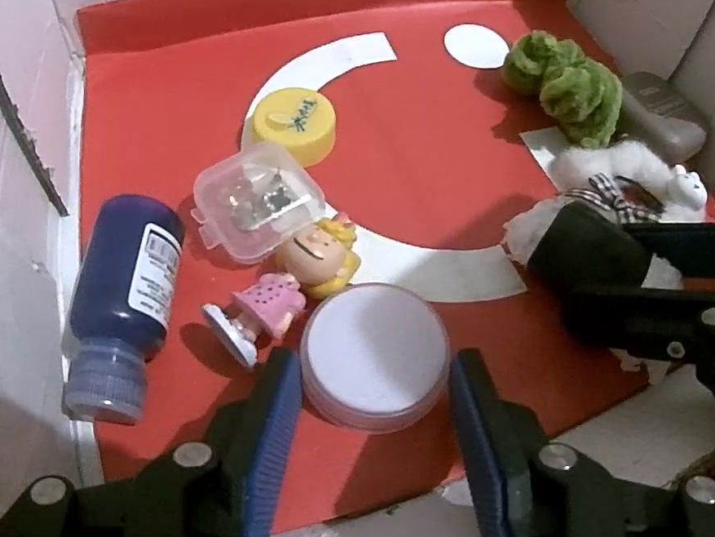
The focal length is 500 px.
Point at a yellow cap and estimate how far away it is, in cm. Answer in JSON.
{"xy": [298, 120], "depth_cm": 16.8}
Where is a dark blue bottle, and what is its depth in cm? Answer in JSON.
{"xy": [135, 246], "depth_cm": 11.8}
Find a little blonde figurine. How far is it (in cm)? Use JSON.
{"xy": [316, 260], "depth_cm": 13.4}
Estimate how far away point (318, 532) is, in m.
0.10
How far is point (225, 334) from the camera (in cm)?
11.7
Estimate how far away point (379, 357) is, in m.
0.12
